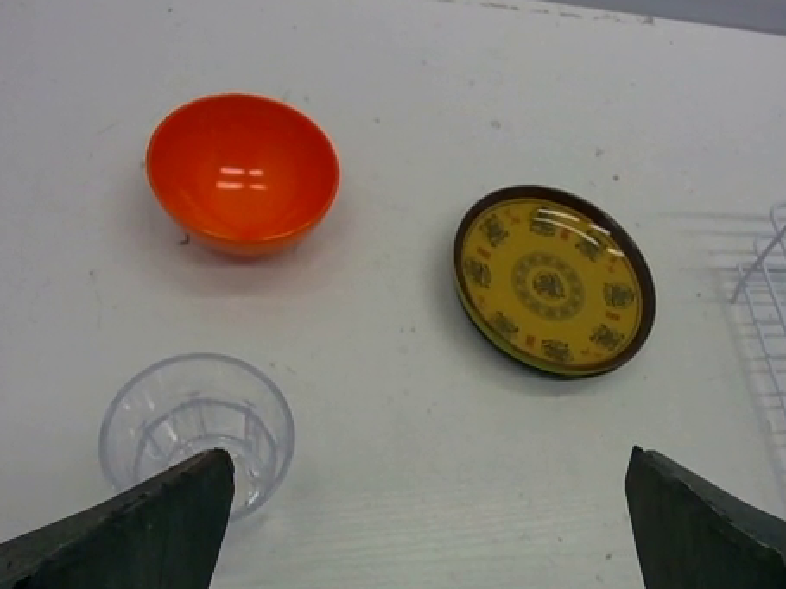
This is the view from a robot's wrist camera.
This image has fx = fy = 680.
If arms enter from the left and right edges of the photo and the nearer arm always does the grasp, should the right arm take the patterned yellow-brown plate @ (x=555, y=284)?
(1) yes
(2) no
1

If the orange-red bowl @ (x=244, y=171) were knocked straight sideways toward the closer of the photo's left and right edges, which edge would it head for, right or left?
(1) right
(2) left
2

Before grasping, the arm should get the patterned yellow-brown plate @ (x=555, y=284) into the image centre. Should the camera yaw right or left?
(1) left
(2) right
2

